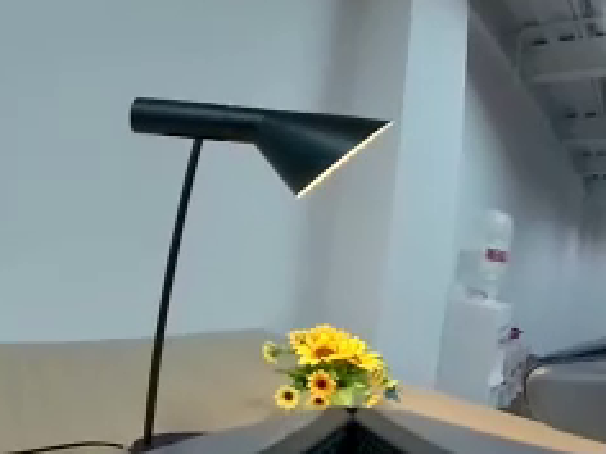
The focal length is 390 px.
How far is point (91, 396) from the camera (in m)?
0.54
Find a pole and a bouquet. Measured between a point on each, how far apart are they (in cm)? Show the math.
Pole: at (196, 139), depth ≈ 43.1 cm
Bouquet: at (327, 383), depth ≈ 48.0 cm
Difference in the image plane ≈ 34.3 cm
Depth difference = 48.0 - 43.1 = 4.9 cm
Total distance = sqrt(difference in the image plane^2 + depth difference^2) = sqrt(34.3^2 + 4.9^2) = 34.6 cm
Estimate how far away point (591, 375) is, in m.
0.11
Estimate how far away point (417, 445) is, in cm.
8.3
